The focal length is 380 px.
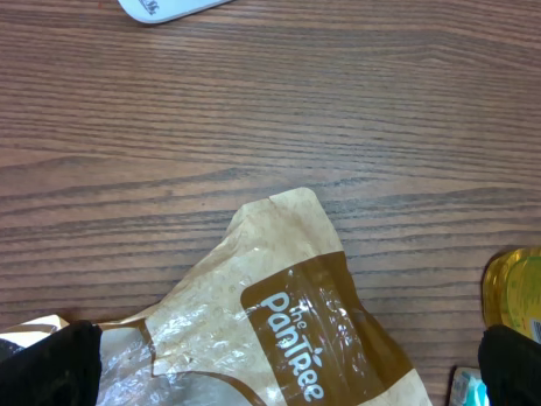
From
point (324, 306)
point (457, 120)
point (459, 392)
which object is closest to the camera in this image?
point (324, 306)

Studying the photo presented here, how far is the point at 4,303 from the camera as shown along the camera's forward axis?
0.233 meters

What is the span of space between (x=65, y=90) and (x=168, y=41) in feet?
0.233

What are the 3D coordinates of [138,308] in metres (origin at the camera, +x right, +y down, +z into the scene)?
(-0.077, 0.062, 0.229)

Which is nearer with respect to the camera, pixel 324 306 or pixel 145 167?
pixel 324 306

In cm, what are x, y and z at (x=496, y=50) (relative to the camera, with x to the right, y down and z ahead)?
(14.8, -10.0, 23.6)

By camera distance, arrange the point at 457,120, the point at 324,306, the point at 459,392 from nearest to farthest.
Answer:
the point at 324,306 → the point at 459,392 → the point at 457,120

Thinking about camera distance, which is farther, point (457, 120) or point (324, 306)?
point (457, 120)

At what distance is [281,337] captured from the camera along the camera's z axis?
0.178 metres

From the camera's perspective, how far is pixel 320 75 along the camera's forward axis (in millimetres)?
240

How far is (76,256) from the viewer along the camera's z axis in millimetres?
234

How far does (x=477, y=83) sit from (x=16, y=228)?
30.0 cm

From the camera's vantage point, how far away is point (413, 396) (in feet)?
0.564

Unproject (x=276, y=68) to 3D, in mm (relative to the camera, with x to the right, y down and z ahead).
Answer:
(5, -86, 242)

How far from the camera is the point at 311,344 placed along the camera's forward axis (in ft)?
0.575

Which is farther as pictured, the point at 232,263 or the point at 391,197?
the point at 391,197

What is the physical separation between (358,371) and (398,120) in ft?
0.491

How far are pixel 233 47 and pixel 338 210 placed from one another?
12.4cm

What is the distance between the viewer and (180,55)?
246 mm

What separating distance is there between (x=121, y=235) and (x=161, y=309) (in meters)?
0.069

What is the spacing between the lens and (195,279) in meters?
0.188

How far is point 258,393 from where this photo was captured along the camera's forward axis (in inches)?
6.87

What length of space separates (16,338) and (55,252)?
5.0 centimetres
